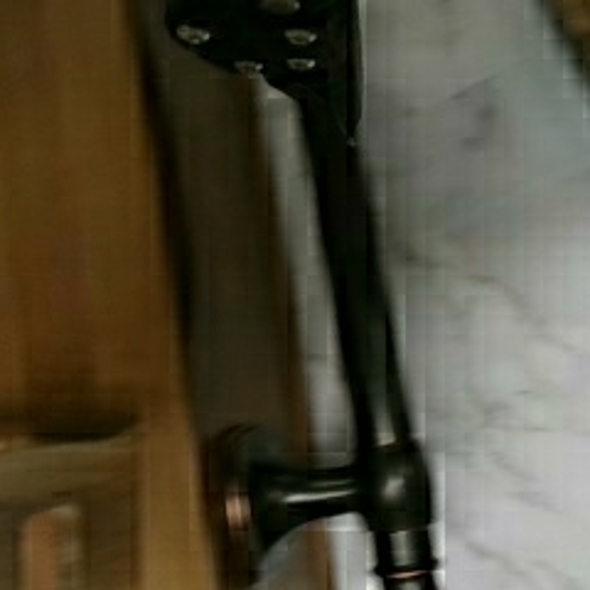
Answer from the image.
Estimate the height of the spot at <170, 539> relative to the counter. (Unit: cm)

12.9 centimetres.

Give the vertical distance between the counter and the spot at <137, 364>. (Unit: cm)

12.9 centimetres.

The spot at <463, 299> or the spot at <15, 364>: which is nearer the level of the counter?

The spot at <463, 299>.

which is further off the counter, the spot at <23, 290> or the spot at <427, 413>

The spot at <23, 290>.

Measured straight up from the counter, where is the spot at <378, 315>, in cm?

8.2 centimetres.

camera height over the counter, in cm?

33.4 centimetres.

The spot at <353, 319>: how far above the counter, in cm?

8.3 centimetres.

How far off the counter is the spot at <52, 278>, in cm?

12.9 centimetres.

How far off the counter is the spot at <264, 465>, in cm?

8.9 centimetres.

